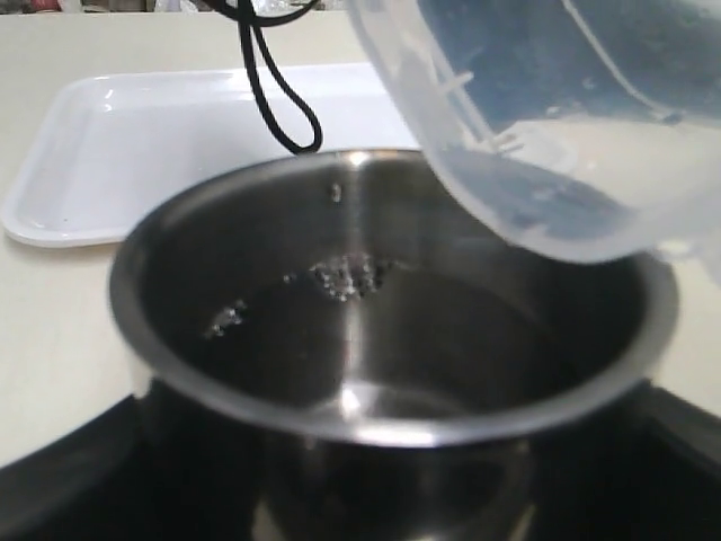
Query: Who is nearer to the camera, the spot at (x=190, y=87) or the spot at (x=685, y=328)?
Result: The spot at (x=685, y=328).
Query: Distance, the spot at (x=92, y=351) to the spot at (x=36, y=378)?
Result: ~0.7 inches.
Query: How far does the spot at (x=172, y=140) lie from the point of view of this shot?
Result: ~12.5 inches.
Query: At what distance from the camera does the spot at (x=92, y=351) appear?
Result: ~7.2 inches.
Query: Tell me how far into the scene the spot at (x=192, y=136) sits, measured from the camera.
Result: ~12.8 inches.
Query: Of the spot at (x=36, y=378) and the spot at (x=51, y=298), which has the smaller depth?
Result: The spot at (x=36, y=378).
